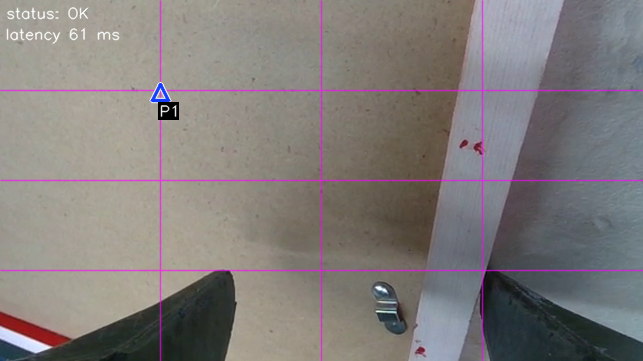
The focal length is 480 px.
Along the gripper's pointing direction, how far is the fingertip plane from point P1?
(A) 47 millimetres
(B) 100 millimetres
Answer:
(A) 47 millimetres
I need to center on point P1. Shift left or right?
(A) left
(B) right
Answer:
(A) left
